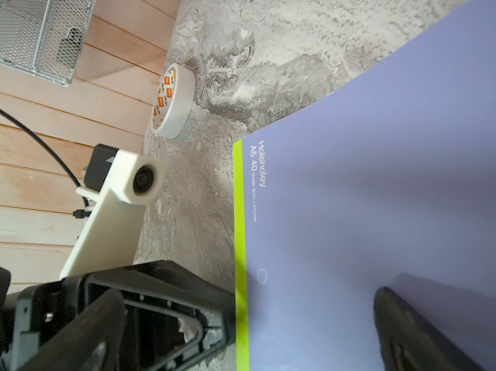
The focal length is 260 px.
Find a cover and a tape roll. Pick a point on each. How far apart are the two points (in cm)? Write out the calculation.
Cover: pixel (418, 168), depth: about 9.8 cm
Tape roll: pixel (172, 103), depth: about 31.2 cm
Difference in the image plane: about 16.9 cm
Depth difference = 31.2 - 9.8 = 21.4 cm
Distance = sqrt(difference in the image plane^2 + depth difference^2) = sqrt(16.9^2 + 21.4^2) = 27.3 cm
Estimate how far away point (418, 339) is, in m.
0.073
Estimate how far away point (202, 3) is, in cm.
38.1
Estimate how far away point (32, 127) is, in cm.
47.3
